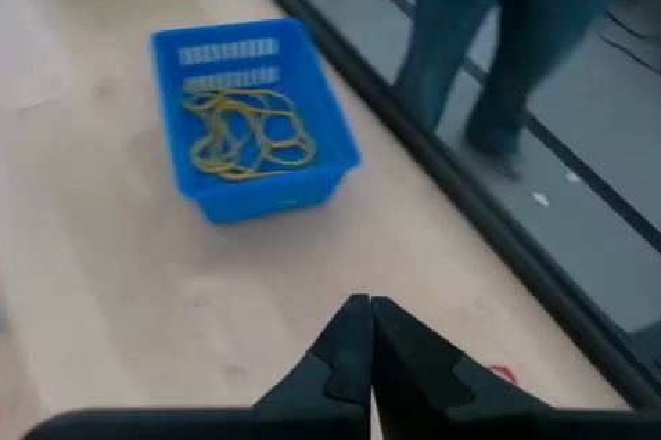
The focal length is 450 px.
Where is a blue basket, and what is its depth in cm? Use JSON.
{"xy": [248, 54], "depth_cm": 35.7}
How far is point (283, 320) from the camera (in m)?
0.286
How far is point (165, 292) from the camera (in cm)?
28.7
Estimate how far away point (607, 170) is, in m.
1.559
